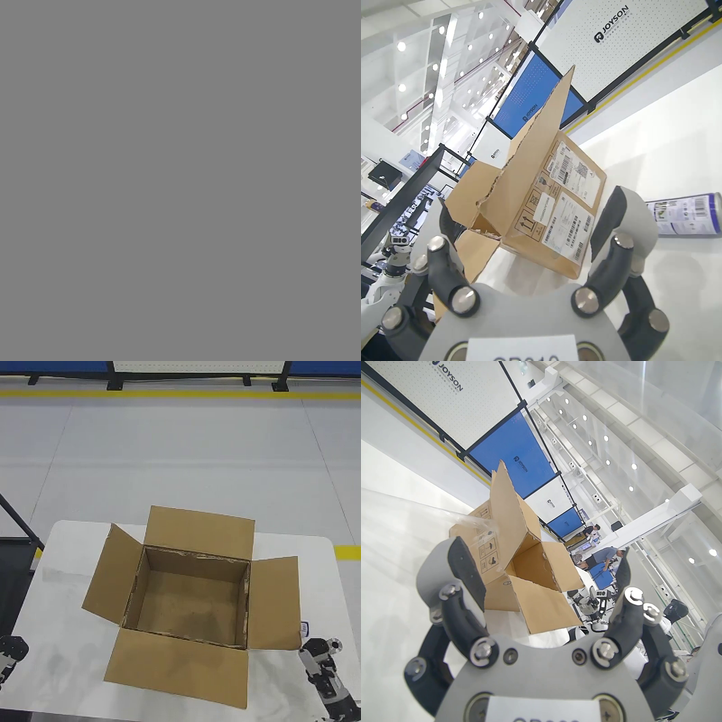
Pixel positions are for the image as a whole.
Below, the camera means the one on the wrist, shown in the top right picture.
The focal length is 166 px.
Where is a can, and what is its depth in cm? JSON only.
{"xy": [686, 213], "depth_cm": 17.3}
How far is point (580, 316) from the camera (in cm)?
5.4
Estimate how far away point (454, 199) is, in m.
0.52
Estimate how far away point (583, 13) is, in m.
1.59
